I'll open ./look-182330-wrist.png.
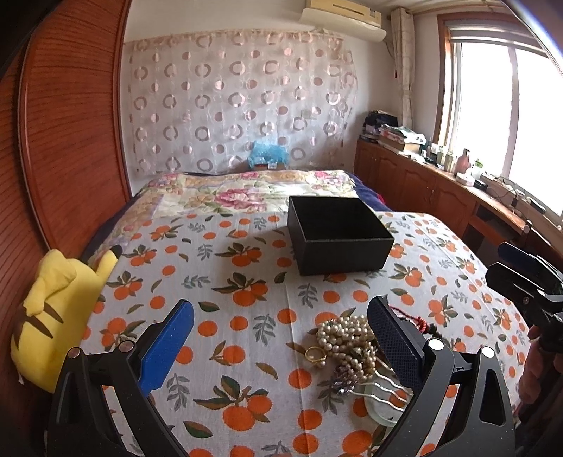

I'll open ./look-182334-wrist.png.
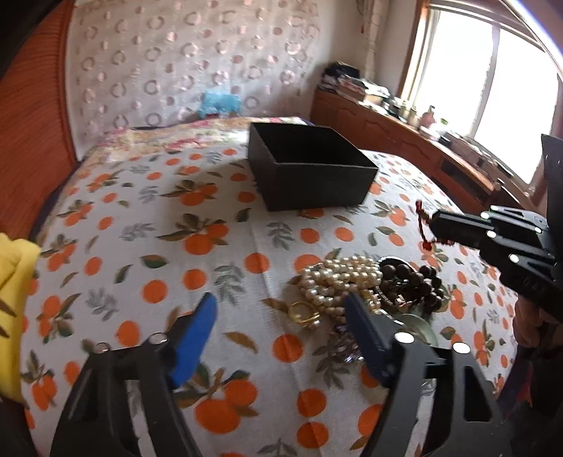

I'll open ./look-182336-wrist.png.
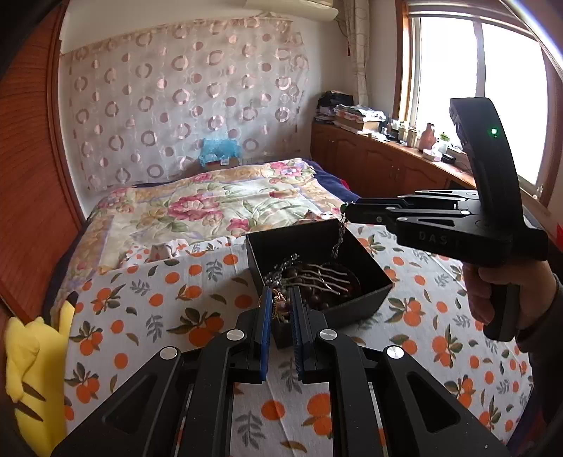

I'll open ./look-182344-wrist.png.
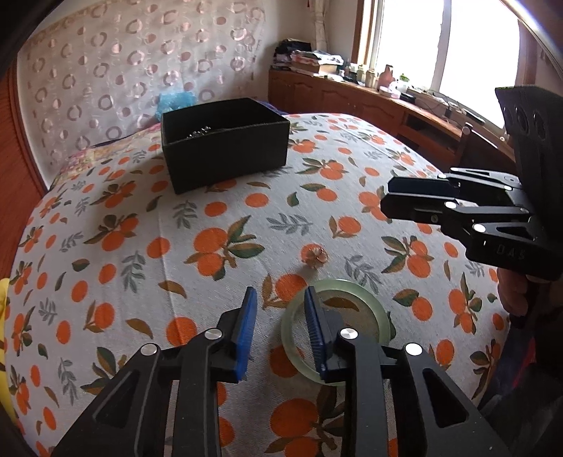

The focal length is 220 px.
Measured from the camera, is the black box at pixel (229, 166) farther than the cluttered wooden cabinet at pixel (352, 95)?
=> No.
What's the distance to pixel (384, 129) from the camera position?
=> About 1131 millimetres.
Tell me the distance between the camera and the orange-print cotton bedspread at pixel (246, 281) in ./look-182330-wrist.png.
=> About 266 millimetres.
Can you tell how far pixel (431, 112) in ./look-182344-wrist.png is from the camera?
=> About 1038 millimetres.
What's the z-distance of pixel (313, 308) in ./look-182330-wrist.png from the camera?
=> About 237 millimetres.
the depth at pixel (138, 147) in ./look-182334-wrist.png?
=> About 891 millimetres.
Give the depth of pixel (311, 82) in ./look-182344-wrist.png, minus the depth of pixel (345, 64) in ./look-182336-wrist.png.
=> -221 millimetres.
